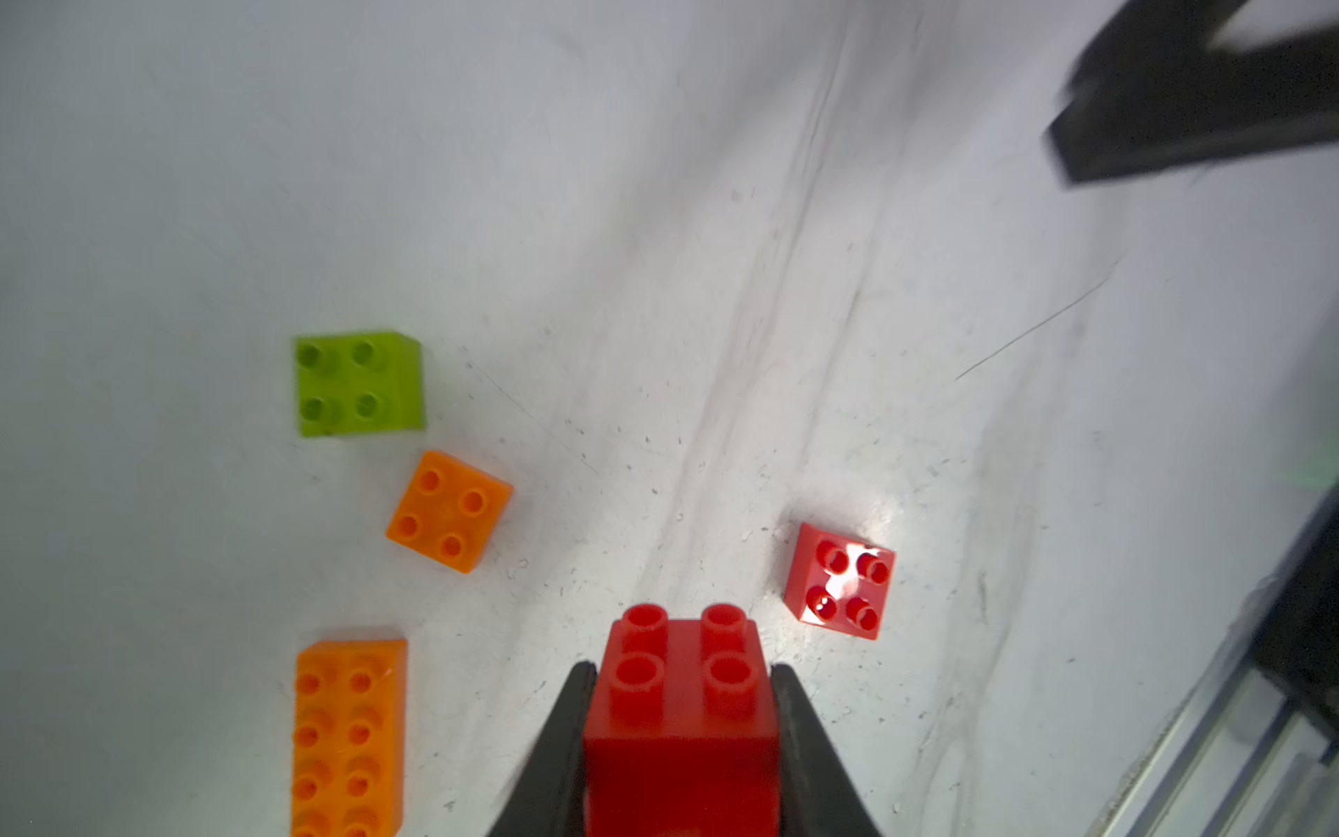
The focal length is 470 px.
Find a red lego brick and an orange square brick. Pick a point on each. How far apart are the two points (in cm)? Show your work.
Red lego brick: pixel (685, 695), depth: about 7.6 cm
Orange square brick: pixel (450, 512), depth: about 15.9 cm
Gap across the image: about 8.2 cm
Depth gap = 15.9 - 7.6 = 8.3 cm
Total distance = sqrt(gap across the image^2 + depth gap^2) = sqrt(8.2^2 + 8.3^2) = 11.7 cm
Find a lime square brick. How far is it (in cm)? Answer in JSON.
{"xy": [358, 383], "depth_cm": 14.6}
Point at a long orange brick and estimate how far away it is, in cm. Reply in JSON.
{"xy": [347, 734], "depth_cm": 15.2}
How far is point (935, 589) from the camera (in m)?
0.19
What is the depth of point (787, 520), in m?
0.18
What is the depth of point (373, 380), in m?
0.15
